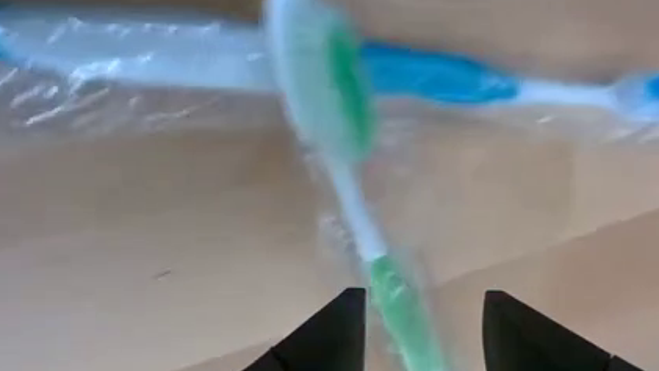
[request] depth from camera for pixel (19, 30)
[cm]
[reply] About 9.1 centimetres
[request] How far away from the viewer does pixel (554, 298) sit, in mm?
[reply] About 174 millimetres
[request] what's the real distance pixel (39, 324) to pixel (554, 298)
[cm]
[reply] About 15.7 centimetres
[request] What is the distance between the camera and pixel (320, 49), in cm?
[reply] About 10.0 centimetres
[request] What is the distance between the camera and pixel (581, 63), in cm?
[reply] About 13.8 centimetres
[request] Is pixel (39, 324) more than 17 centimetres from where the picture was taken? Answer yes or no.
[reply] No
